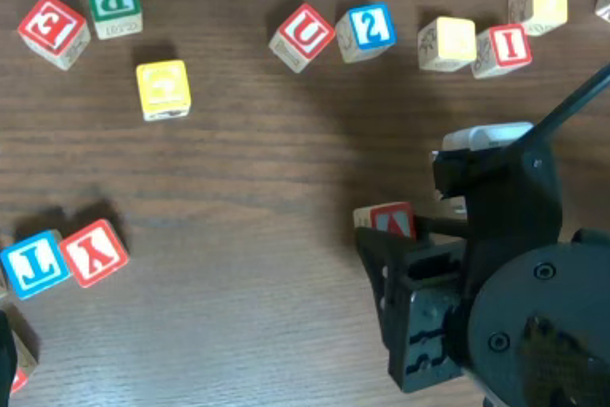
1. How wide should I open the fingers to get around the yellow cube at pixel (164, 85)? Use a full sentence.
Edge to edge, the yellow cube at pixel (164, 85) spans 2.9 cm.
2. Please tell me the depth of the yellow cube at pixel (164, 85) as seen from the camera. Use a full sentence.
The distance between the lens and the yellow cube at pixel (164, 85) is 32.2 cm.
